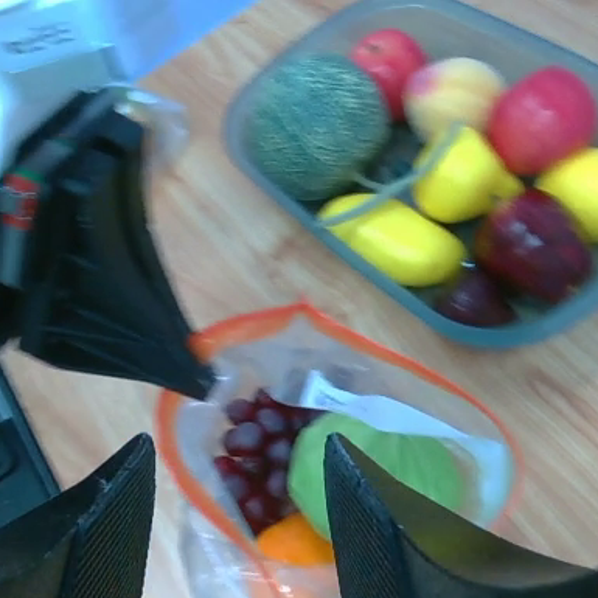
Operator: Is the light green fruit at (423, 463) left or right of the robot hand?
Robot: right
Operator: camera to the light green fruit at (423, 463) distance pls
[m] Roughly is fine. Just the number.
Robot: 0.29
